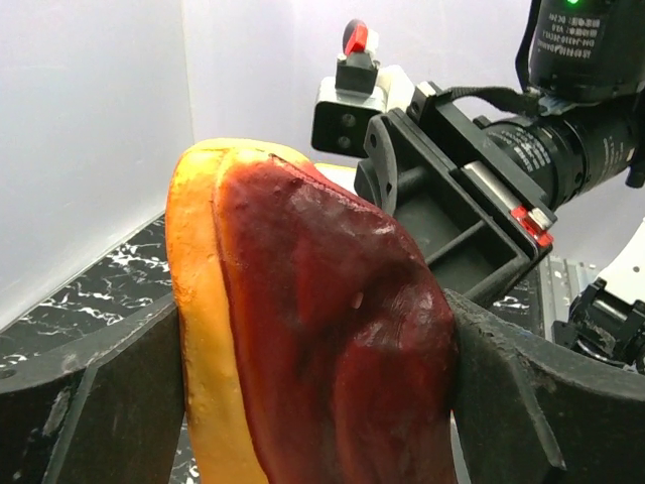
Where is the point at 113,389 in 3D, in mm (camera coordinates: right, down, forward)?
(-43, 30, 89)

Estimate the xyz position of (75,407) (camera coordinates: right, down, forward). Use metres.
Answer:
(-0.043, 0.029, 0.076)

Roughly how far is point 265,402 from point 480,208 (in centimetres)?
12.7

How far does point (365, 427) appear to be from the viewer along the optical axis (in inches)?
4.21

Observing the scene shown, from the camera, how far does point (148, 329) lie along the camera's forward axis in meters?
0.11

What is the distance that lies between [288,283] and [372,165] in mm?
145

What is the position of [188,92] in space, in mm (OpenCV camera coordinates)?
(-277, -311, 906)

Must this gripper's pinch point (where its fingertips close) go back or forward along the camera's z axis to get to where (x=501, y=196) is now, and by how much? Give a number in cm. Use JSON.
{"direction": "forward", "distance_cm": 3.4}

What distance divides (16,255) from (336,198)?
678 millimetres

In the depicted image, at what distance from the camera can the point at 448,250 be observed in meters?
0.18

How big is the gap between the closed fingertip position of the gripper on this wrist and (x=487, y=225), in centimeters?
8.2

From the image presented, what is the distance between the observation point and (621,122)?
22.9cm

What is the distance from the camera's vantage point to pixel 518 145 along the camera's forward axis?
8.24 inches

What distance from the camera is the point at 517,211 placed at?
18.0 cm

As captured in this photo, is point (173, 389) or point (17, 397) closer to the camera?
point (17, 397)

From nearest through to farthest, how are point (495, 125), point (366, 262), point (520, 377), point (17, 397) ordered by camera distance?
point (17, 397), point (520, 377), point (366, 262), point (495, 125)

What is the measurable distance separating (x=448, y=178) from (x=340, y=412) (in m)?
0.12

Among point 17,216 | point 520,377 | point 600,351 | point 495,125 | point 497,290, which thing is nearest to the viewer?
point 520,377

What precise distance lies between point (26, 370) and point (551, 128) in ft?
0.77

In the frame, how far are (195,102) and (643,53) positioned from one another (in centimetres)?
85.2

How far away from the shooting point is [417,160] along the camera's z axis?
20.3 centimetres

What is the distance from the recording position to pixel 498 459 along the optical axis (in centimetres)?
9.5

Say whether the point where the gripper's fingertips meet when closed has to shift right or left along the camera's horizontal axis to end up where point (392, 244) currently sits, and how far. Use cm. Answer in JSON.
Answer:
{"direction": "right", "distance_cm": 1.8}

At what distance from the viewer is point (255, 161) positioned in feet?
0.33

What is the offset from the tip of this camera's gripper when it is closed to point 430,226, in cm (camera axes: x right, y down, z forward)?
(4.9, -2.7, 4.4)

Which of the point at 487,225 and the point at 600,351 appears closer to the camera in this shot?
the point at 487,225

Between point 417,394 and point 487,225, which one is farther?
point 487,225
